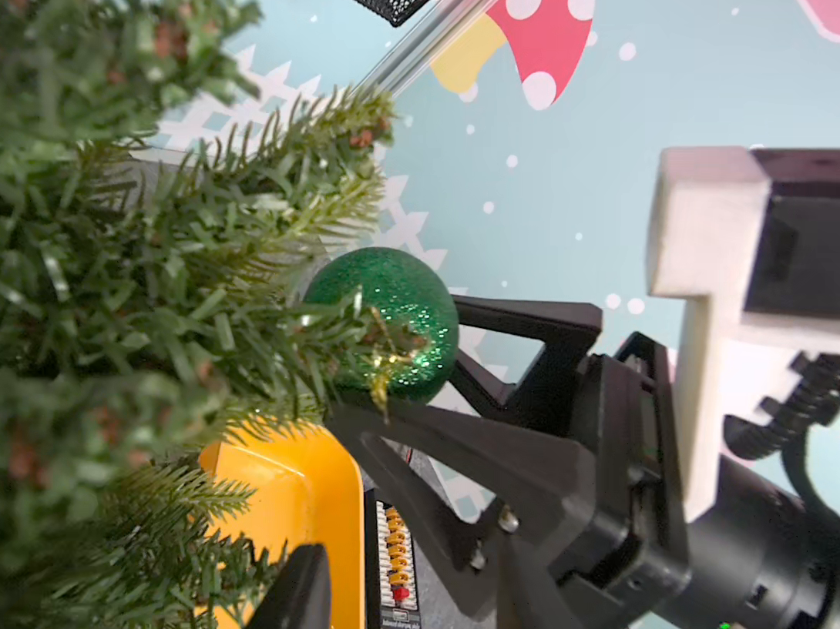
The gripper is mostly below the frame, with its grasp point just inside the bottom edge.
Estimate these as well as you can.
vertical offset of the glittery green round bauble from the tool axis in the end effector's frame?
A) up: 3.0 cm
B) down: 3.0 cm
A
gripper pushed 4 cm where it points... still short of the glittery green round bauble?
A) No
B) Yes
B
